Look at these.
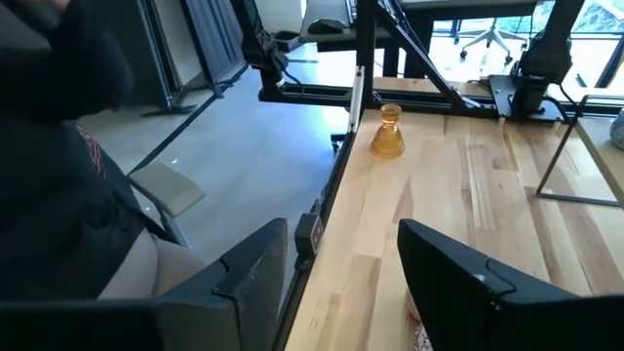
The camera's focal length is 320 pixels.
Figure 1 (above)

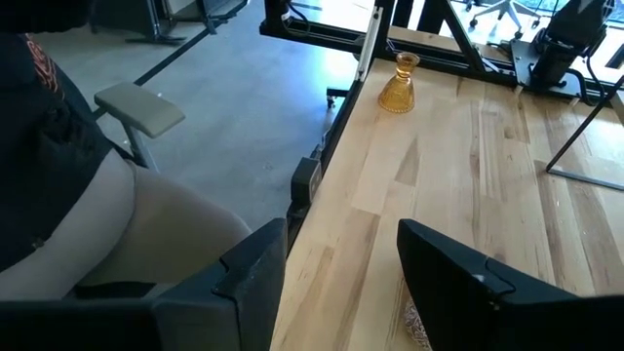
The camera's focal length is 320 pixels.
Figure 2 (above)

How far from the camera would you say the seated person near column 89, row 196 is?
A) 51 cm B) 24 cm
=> A
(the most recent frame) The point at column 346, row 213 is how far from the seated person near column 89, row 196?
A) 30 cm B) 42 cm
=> B
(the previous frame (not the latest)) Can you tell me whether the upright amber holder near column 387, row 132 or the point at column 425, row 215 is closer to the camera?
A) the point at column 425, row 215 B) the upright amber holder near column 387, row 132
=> A
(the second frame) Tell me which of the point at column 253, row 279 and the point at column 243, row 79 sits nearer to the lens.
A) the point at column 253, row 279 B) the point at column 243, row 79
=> A
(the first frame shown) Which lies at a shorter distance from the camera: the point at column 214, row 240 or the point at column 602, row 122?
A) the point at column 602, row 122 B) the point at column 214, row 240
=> A
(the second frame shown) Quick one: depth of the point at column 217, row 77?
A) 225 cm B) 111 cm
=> A
